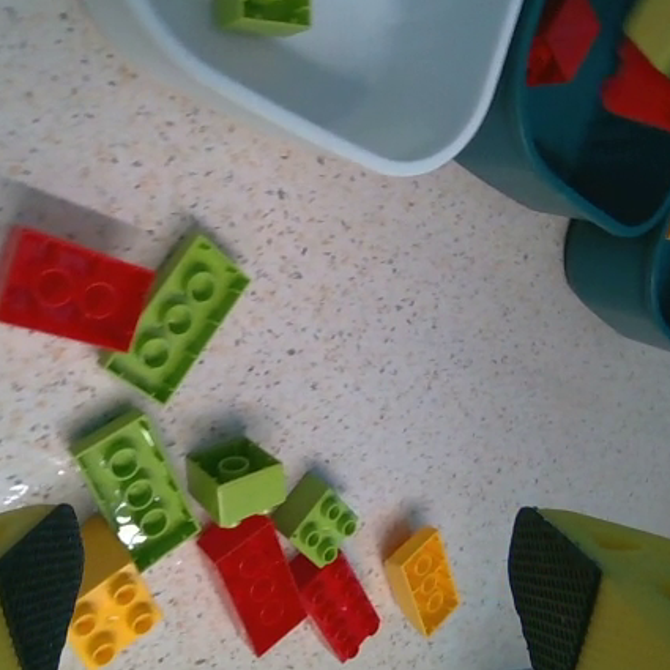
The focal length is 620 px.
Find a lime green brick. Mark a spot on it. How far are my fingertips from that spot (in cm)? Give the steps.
Where the fingertips would meet: at (295, 538), depth ≈ 9.3 cm
Lime green brick: at (312, 517), depth ≈ 29.6 cm
Ahead = object depth − fingertip depth = 29.6 − 9.3 = 20.3 cm
Right of the fingertips ≈ 1.1 cm
Down from the fingertips ≈ 6.5 cm
Straight-line distance = √(ahead² + right² + down²) = √(20.3² + 1.1² + 6.5²) = 21.3 cm
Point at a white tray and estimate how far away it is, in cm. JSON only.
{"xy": [387, 84], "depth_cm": 27.0}
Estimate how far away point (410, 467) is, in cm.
36.0
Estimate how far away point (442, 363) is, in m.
0.36
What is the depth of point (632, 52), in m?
0.23
